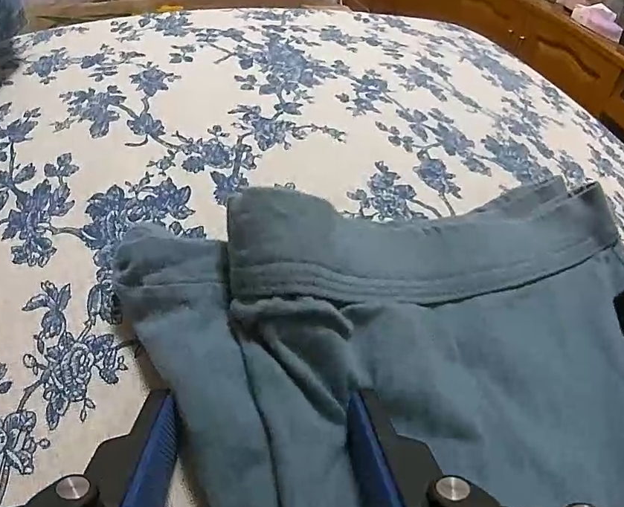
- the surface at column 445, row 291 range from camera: 15.3 cm.
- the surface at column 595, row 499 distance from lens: 10.9 cm.
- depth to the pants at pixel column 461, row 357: 13.7 cm.
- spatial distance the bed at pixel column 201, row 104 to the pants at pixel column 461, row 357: 18.2 cm.
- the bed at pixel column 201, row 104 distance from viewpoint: 23.4 cm.
